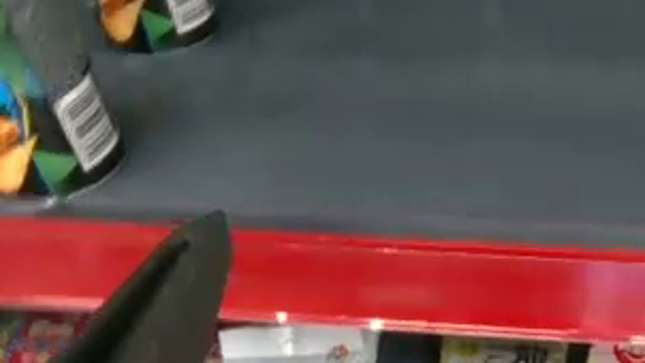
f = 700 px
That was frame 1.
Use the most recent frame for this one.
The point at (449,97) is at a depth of 35.9cm.
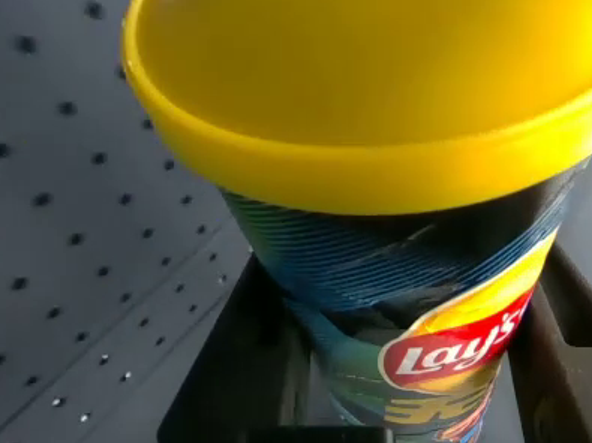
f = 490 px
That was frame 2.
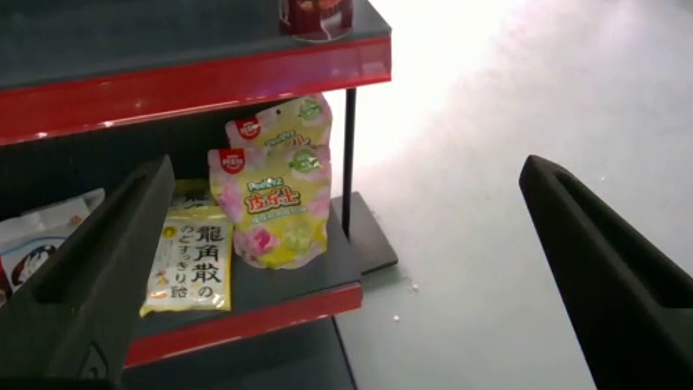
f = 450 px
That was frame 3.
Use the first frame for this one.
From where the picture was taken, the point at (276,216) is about 30.1cm away.
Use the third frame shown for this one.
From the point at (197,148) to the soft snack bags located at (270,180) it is 22.9cm.
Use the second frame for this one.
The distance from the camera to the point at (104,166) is 23.6cm.
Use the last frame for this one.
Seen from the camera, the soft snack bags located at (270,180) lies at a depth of 63.1cm.
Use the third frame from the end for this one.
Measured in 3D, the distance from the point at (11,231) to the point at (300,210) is 12.9cm.
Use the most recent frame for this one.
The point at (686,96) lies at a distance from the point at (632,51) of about 34.5cm.
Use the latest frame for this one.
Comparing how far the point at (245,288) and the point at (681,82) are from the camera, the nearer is the point at (245,288).
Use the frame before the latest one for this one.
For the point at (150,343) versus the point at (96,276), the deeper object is the point at (150,343).
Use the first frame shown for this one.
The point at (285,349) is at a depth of 71.1cm.
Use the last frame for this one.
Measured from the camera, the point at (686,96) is 216.0cm away.
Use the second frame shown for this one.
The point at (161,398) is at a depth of 29.7cm.
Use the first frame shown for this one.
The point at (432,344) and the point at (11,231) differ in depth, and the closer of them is the point at (11,231).
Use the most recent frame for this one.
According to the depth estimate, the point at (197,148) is 78.3cm from the camera.
